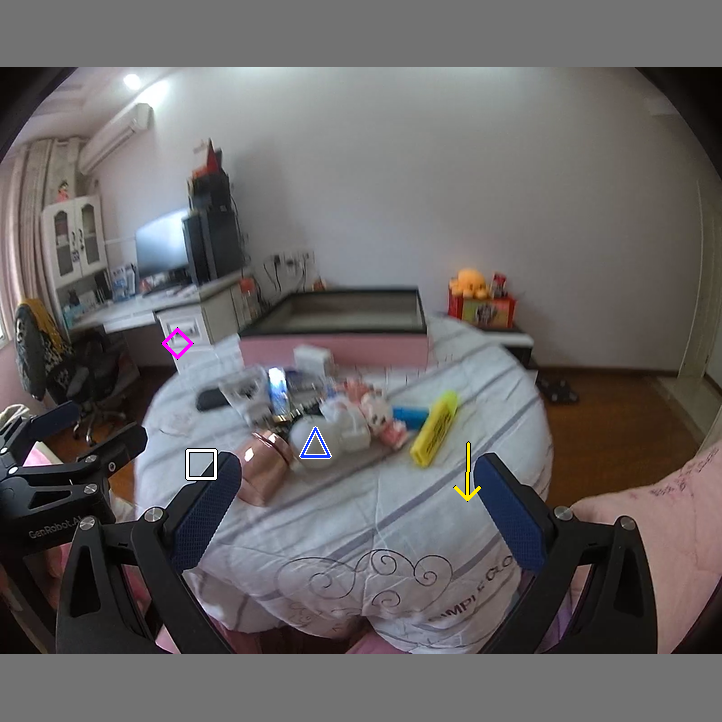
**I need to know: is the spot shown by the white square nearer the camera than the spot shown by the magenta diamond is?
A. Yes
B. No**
A

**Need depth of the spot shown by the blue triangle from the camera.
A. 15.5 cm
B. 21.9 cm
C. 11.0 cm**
B

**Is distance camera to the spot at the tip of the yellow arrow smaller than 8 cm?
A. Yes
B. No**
B

